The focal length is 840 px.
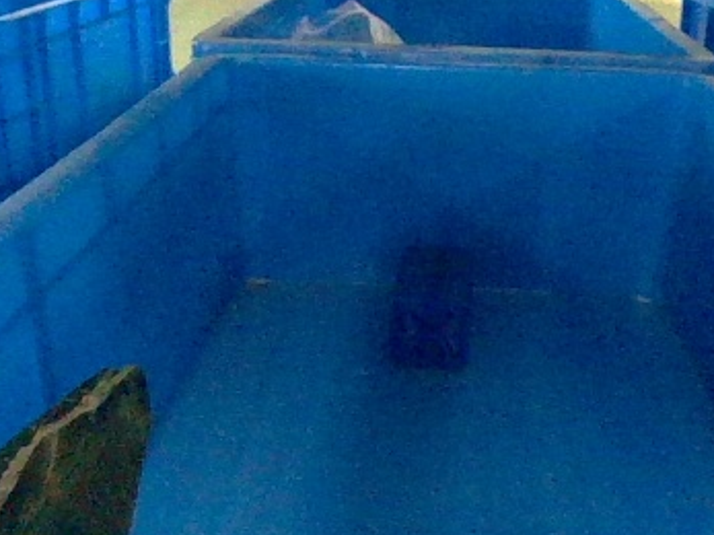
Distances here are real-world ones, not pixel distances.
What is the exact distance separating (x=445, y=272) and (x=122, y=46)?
0.517 meters

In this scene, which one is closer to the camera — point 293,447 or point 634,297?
point 293,447

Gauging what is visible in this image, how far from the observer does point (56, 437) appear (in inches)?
3.39

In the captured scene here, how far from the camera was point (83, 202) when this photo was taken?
0.332 meters

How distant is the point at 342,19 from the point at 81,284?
494mm

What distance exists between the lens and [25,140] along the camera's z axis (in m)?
0.679

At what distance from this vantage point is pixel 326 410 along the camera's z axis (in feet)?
1.498

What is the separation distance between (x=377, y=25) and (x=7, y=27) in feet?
1.012

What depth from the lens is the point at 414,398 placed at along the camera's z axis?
46.4 cm

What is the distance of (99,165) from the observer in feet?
1.135

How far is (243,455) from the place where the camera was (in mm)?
426

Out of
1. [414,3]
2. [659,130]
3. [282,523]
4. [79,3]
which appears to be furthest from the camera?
[414,3]

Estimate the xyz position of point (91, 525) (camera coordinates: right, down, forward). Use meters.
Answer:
(-0.026, 0.026, 0.086)

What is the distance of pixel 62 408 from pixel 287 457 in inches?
13.50

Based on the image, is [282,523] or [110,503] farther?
[282,523]

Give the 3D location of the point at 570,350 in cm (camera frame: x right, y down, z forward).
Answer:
(13.0, 5.0, 49.8)

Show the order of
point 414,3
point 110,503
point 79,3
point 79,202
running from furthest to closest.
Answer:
point 414,3
point 79,3
point 79,202
point 110,503

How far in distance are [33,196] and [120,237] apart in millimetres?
67

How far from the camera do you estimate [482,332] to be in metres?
0.520

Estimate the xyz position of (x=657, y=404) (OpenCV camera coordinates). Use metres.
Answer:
(0.165, 0.075, 0.448)

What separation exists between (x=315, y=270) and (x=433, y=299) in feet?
0.404

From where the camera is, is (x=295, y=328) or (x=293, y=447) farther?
(x=295, y=328)

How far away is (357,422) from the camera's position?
1.469 ft
